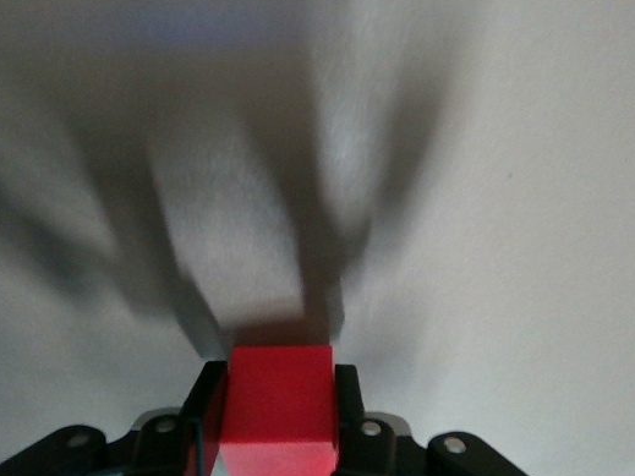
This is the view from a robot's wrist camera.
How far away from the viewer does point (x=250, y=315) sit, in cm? It's about 14.7cm away.
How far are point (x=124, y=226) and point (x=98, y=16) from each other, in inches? Just about 2.0in.
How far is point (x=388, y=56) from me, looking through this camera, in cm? 9.7cm.
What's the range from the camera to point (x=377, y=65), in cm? That's 9.8cm.
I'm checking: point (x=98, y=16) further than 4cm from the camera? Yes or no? Yes
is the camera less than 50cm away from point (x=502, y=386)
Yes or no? Yes
